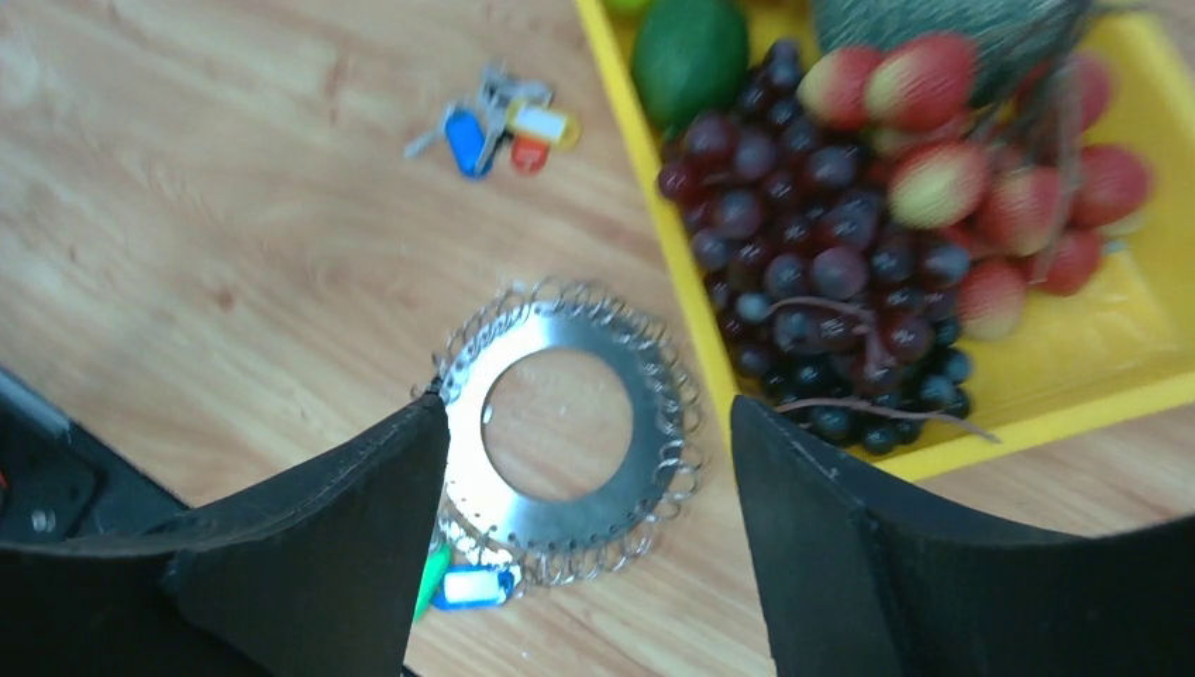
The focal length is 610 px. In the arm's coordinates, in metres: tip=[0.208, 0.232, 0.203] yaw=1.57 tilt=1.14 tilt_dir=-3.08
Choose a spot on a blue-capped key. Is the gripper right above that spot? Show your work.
Blue-capped key: at (479, 584)
Where the gripper would land: (633, 455)
Gap right in the picture ≈ -0.084 m
Gap up in the picture ≈ -0.067 m
Picture right, in the arm's axes = (cos(yaw), sin(yaw)) = (cos(1.57), sin(1.57)) = (0.001, 1.000)
Picture up, in the arm's axes = (-sin(yaw), cos(yaw)) = (-1.000, 0.001)
Move = gap right · picture right + gap up · picture up = -0.084 · (0.001, 1.000) + (-0.067) · (-1.000, 0.001) = (0.067, -0.084) m
New position = tip + move = (0.208, 0.232) + (0.067, -0.084) = (0.275, 0.148) m
Distance to move = √(0.067² + (-0.084)²) = 0.107 m
Lined up (within 0.02 m)? 0.107 ≥ 0.02, so no
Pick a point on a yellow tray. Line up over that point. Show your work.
Yellow tray: at (1092, 367)
Where the gripper would land: (633, 455)
Gap right in the picture ≈ 0.234 m
Gap up in the picture ≈ 0.038 m
Picture right, in the arm's axes = (cos(yaw), sin(yaw)) = (cos(1.57), sin(1.57)) = (0.001, 1.000)
Picture up, in the arm's axes = (-sin(yaw), cos(yaw)) = (-1.000, 0.001)
Move = gap right · picture right + gap up · picture up = 0.234 · (0.001, 1.000) + 0.038 · (-1.000, 0.001) = (-0.038, 0.234) m
New position = tip + move = (0.208, 0.232) + (-0.038, 0.234) = (0.170, 0.466) m
Distance to move = √((-0.038)² + 0.234²) = 0.237 m
Lined up before the move (within 0.02 m)? 0.237 ≥ 0.02, so no
